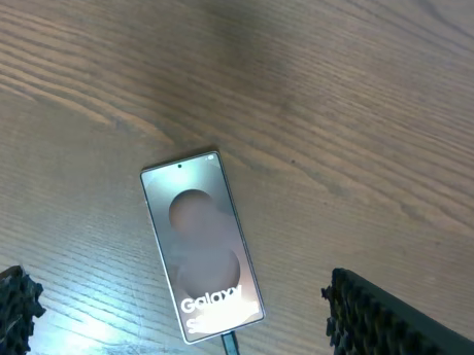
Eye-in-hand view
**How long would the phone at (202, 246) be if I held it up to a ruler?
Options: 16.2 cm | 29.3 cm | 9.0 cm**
16.2 cm

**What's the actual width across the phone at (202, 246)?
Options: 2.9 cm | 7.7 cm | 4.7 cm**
7.7 cm

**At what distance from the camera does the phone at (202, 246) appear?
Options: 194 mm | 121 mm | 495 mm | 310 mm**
310 mm

